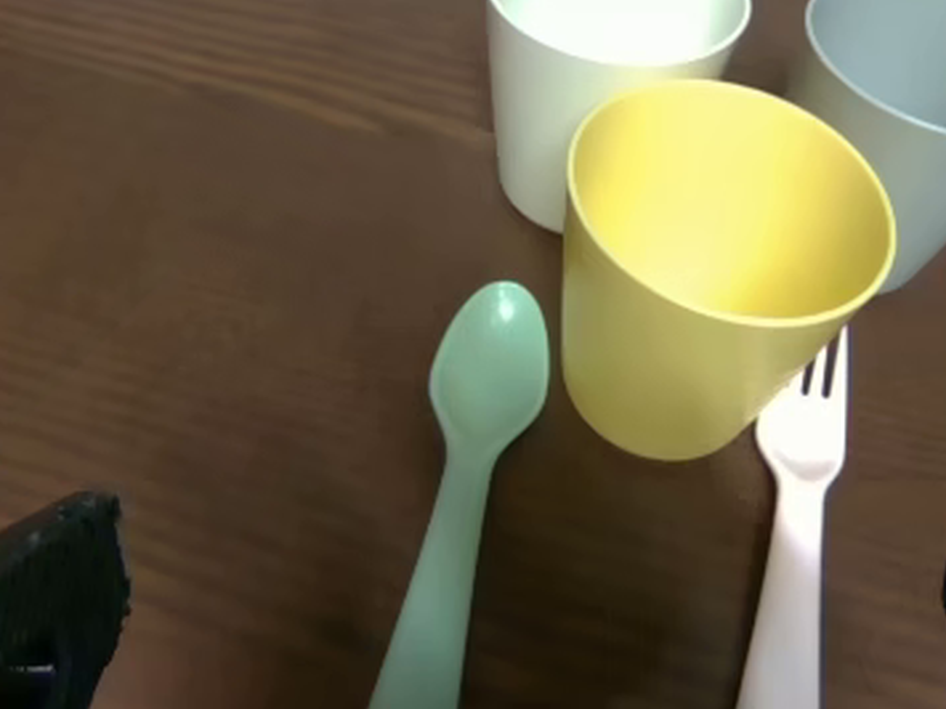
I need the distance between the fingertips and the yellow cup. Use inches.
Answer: roughly 6.5 in
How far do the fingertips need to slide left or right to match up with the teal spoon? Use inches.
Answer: 0.3 in left
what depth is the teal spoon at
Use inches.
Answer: roughly 9.8 in
